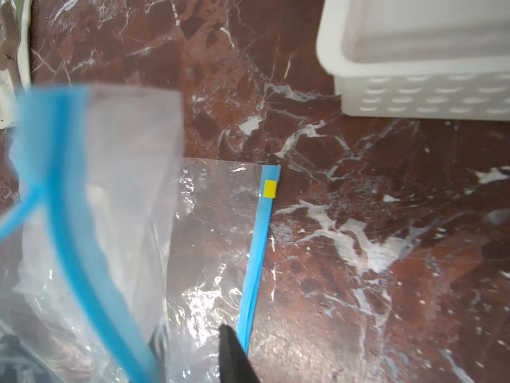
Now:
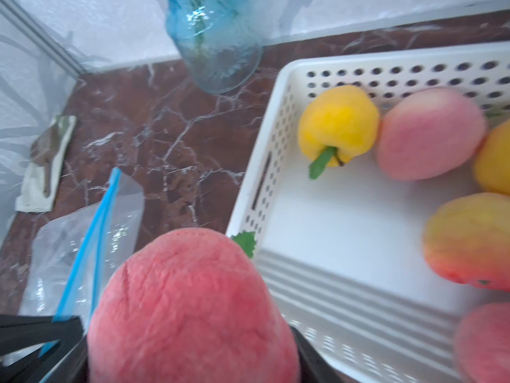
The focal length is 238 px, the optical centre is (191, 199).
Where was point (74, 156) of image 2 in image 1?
[41, 39]
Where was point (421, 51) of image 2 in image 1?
out of view
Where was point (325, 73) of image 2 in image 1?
out of view
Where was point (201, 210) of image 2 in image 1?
[241, 26]
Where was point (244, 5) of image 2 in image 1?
out of view
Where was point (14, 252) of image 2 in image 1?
[4, 180]
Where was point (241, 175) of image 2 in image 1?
out of view
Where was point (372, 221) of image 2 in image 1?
out of view
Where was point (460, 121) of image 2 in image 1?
out of view
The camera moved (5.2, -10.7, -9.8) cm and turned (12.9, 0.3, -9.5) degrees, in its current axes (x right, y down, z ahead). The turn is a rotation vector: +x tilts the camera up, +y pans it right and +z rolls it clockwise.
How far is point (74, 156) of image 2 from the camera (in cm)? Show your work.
Match in image 1: (41, 39)
Lens distortion: small, but non-square pixels can throw off triangulation
Depth by eye ≈ 56.5 cm
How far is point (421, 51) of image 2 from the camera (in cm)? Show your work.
Match in image 1: out of view, so can't triangulate
Depth by eye ≈ 20.9 cm
